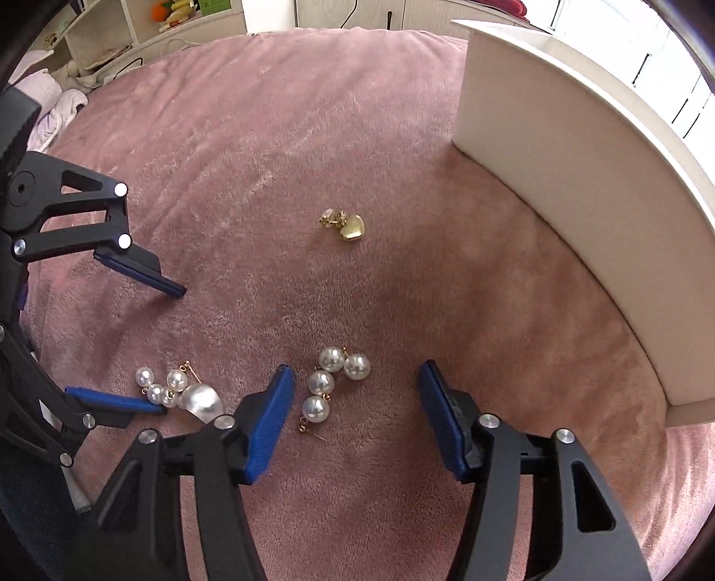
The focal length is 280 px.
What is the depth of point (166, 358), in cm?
11.7
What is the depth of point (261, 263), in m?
0.134
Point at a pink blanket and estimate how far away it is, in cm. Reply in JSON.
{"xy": [232, 142], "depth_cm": 17.1}
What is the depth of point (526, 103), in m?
0.096
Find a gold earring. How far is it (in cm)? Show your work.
Position in the image: (351, 226)
Opposite edges: (319, 219), (364, 230)
Size in pixels = sqrt((364 - 319)**2 + (230 - 219)**2) = 46 px
Real size ~ 2.4 cm
Distance = focal length * real size / size in pixels = 280 * 2.4 / 46 = 14.6 cm
